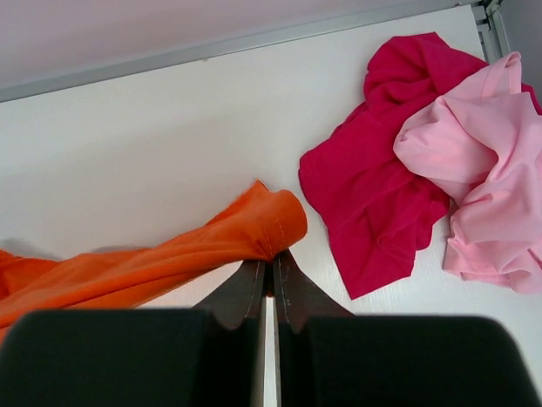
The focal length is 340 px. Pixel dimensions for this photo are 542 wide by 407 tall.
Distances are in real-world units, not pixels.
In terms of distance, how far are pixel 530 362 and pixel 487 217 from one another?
215mm

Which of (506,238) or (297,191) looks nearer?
(506,238)

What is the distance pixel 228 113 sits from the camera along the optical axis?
20.19 inches

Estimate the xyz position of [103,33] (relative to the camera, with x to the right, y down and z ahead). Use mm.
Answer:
(-236, -239, 479)

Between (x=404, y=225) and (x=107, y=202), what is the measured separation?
42.7 centimetres

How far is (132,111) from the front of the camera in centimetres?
53.1

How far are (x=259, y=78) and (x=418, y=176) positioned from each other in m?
0.271

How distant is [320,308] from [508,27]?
622 millimetres

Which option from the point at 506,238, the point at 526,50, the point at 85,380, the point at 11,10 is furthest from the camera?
the point at 526,50

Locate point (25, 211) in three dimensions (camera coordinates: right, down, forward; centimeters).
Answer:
(-38.3, 1.2, 52.8)

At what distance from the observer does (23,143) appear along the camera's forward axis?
54.5cm

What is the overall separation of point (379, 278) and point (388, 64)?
0.285 meters

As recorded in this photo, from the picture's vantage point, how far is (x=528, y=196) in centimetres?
33.1

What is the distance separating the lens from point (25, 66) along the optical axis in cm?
52.4

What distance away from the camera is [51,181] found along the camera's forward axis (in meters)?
0.530

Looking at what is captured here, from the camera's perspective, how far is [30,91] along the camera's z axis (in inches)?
22.04

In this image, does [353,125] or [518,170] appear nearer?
[518,170]

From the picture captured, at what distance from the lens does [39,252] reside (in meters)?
0.517

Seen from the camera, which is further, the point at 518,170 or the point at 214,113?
the point at 214,113

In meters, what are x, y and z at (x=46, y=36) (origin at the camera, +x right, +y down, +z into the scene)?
(-0.308, -0.230, 0.469)

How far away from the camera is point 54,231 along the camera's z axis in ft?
1.701

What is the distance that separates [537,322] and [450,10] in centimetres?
45.5

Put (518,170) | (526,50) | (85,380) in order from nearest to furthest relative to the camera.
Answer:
(85,380)
(518,170)
(526,50)
